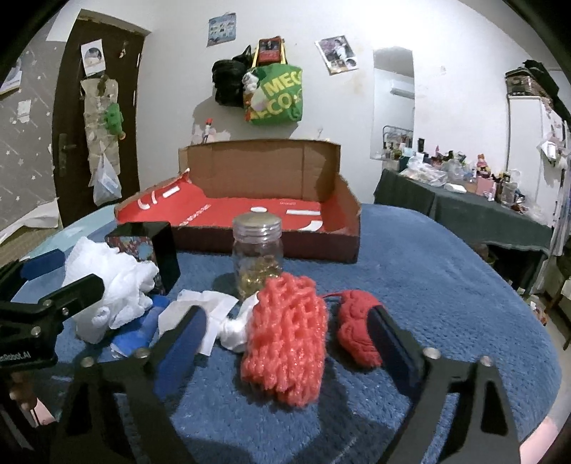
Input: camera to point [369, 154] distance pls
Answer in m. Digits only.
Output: 1.232
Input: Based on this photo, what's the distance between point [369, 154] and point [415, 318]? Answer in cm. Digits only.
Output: 131.5
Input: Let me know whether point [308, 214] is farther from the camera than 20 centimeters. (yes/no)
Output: Yes
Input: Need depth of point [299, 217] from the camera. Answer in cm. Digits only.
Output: 39.9
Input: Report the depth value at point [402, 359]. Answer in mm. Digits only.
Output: 65
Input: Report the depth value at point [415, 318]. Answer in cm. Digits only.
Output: 17.2
